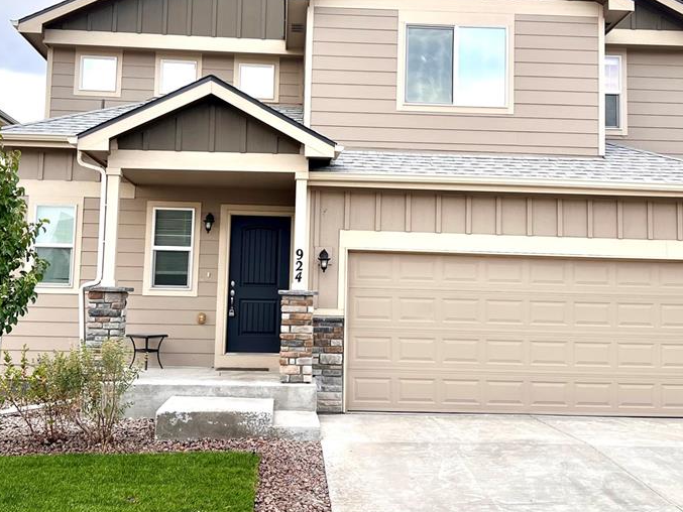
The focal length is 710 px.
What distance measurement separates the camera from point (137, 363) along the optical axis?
33.2 ft

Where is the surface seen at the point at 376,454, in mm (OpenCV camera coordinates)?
(335, 1891, 6926)

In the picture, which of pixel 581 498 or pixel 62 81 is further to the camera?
pixel 62 81

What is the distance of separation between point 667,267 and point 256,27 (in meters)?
7.15

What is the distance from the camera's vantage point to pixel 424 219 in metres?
9.18

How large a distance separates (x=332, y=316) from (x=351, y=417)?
48.7 inches

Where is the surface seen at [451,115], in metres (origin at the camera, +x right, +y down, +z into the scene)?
(1.56, -2.01, 10.01)

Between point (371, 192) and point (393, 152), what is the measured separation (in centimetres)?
105

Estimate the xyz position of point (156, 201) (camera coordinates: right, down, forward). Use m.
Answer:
(-2.75, -0.82, 10.46)

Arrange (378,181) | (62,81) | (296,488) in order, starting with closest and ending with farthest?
(296,488) → (378,181) → (62,81)

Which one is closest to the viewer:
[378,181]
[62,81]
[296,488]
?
[296,488]

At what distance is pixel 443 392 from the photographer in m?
9.23

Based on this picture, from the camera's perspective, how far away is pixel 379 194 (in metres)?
9.12

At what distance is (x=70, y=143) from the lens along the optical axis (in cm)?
923

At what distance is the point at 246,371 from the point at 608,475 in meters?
5.13

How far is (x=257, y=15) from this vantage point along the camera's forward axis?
37.5 feet

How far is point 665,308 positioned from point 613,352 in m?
0.91

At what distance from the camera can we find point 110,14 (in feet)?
36.7

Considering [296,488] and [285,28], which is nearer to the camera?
[296,488]

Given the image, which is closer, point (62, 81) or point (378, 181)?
point (378, 181)

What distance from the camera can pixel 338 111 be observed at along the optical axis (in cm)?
997

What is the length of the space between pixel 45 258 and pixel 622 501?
320 inches

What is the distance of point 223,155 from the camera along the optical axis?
8.65 meters
